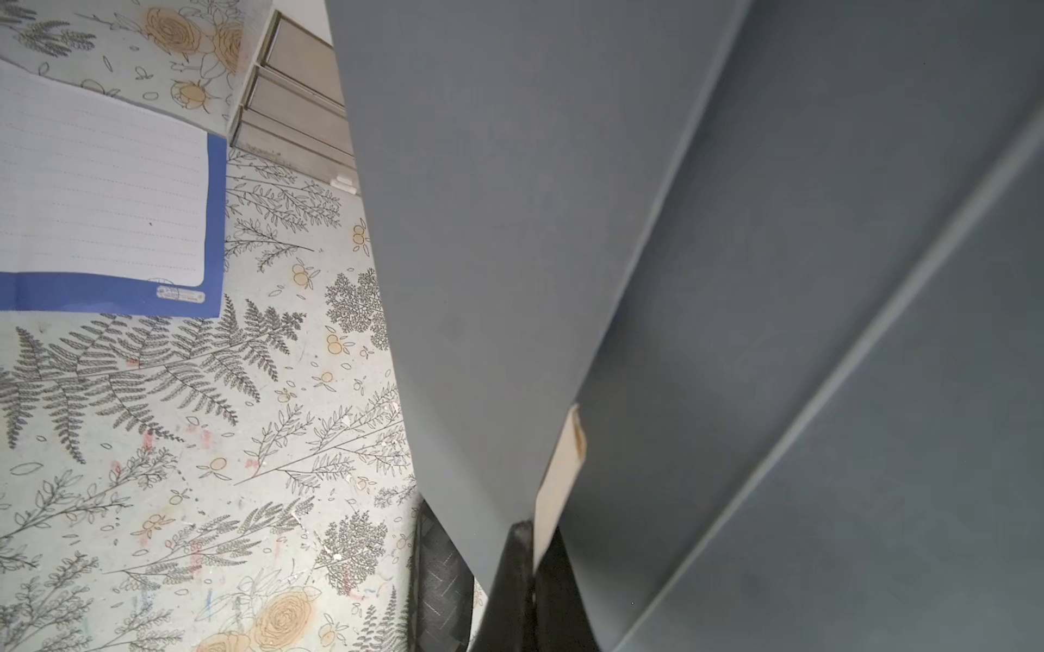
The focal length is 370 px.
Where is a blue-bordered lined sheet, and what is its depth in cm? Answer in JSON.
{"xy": [107, 192], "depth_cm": 23.0}
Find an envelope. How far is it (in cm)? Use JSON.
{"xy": [559, 478], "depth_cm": 7.3}
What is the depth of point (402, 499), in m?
0.36
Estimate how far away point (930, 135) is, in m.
0.03
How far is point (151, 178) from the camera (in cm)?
24.4
